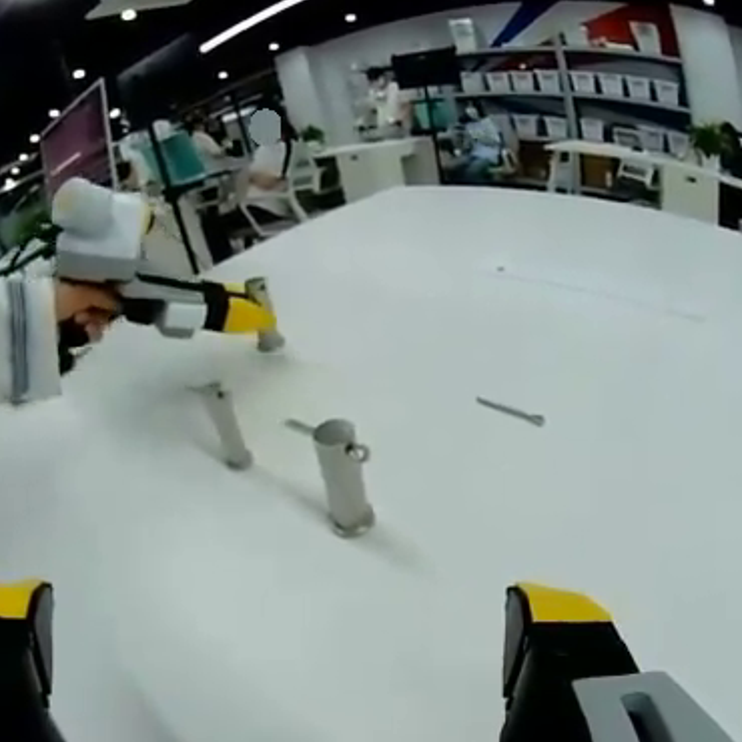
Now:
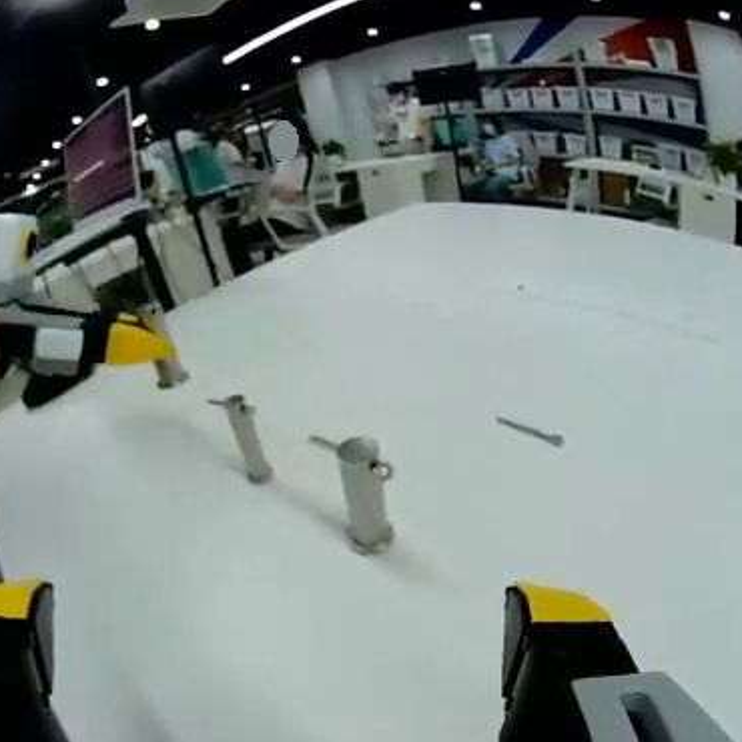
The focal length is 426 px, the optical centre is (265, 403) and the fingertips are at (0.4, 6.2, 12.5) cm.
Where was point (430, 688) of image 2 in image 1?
[419, 675]
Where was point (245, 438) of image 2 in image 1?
[223, 424]
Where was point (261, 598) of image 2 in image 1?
[245, 585]
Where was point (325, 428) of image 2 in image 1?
[302, 411]
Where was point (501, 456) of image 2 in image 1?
[482, 438]
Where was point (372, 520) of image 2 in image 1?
[351, 503]
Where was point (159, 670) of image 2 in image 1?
[149, 661]
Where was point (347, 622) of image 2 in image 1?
[332, 608]
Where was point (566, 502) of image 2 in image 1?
[550, 483]
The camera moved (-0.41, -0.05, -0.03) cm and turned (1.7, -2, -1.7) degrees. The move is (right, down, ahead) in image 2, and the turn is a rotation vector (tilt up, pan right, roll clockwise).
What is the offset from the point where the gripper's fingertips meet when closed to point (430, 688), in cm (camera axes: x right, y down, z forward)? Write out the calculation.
Same point in image 1: (419, 675)
Lens distortion: too large to triangulate
Depth by eye ≈ 13.9 cm
Right of the camera ≈ 6.9 cm
Down from the camera ≈ 12.0 cm
Offset = (right, down, depth) - fingertips = (6.9, 12.0, 13.9) - (0.4, 6.2, 12.5) = (6.5, 5.8, 1.4) cm
Between the fingers? no
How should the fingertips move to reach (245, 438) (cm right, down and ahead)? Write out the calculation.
Same point in image 1: (223, 424)
Lens distortion: small
Corrected for the turn = (223, 424) rotated by (-1.7, 2, 1.7) degrees = (237, 436)
Parallax in x = 237 - 245 = -8 px, too small to triangulate
Depth by eye ≈ 26.3 cm
Right of the camera = (x - centre x) * depth / focal length = (245 - 265) * 26.3 / 426 = -1.2 cm
Down from the camera = (y - centre y) * depth / focal length = (438 - 403) * 26.3 / 426 = 2.2 cm
Offset = (right, down, depth) - fingertips = (-1.2, 2.2, 26.3) - (0.4, 6.2, 12.5) = (-1.6, -4.0, 13.8) cm
Between the fingers? no
